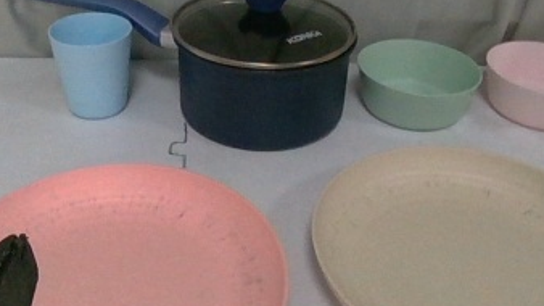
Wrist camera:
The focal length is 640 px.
In the photo, does the beige plate @ 438,240 appear to the left of the hand?
Answer:
no
Could you tell me how far to the left or right the pink plate @ 158,305 is from the fingers?
Answer:
51 mm left
how far do I still have to push forward to be even with the pink plate @ 158,305
Answer:
216 mm
How far away along the pointing direction is the beige plate @ 438,240 from the gripper fingertips?
Answer:
279 mm
